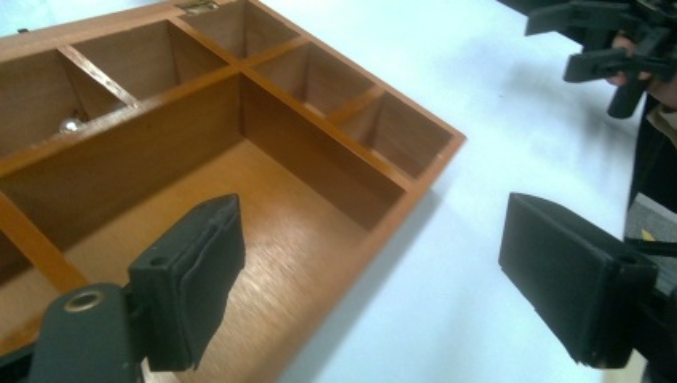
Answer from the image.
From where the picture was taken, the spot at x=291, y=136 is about 0.20 m away.
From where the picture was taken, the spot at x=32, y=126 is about 0.18 m away.
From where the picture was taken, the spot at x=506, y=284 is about 0.22 m away.
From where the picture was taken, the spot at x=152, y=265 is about 0.06 m away.
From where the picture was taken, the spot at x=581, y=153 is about 0.34 m away.
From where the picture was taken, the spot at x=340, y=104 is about 0.25 m away.
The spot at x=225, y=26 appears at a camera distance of 0.25 m.
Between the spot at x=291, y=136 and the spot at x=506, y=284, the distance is 0.16 m.
